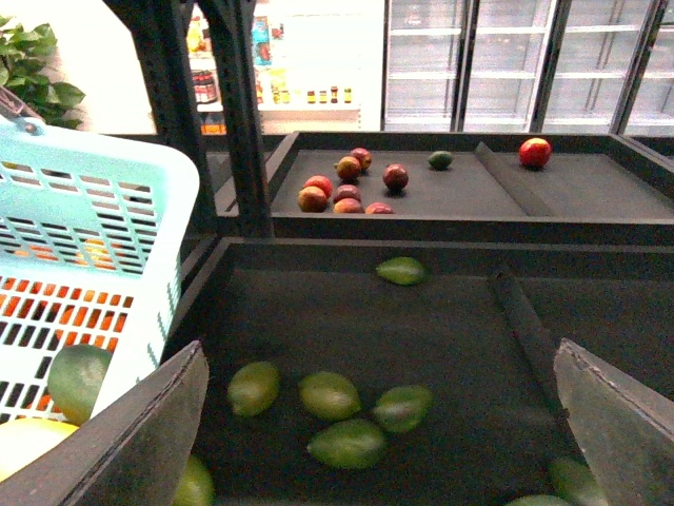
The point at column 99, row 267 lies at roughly 456 mm from the camera.
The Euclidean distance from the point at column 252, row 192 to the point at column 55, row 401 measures 582 mm.
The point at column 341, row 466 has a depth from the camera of 500 mm.
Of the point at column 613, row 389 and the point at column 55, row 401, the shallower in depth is the point at column 613, row 389.
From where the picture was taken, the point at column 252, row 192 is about 866 mm away.
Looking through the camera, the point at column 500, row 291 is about 834 mm away.
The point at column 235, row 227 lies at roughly 907 mm from the camera.
